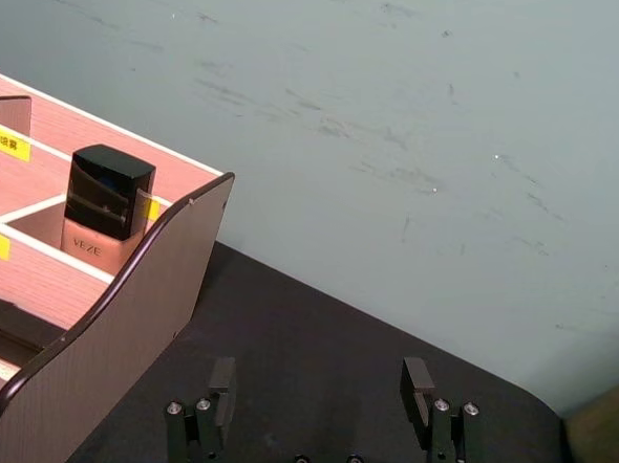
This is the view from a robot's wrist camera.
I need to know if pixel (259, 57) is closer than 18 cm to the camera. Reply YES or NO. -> NO
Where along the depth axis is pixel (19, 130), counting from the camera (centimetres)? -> 30.1 cm
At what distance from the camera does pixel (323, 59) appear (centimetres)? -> 39.6 cm
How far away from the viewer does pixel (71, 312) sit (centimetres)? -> 21.1 cm
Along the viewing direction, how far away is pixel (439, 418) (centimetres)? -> 12.9 cm
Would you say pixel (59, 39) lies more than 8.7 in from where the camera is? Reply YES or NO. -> YES
